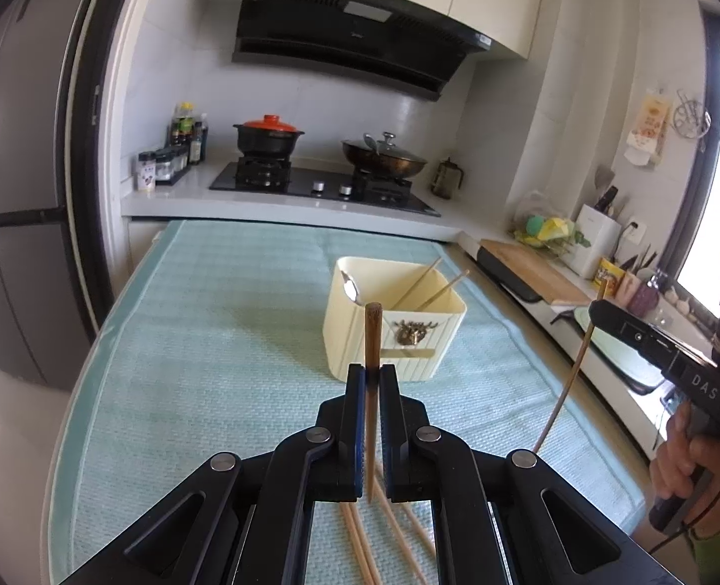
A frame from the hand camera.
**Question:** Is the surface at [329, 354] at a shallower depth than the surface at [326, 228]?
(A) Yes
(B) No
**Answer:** A

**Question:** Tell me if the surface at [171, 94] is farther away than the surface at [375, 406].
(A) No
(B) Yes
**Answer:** B

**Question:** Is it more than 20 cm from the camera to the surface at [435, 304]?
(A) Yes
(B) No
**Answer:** A

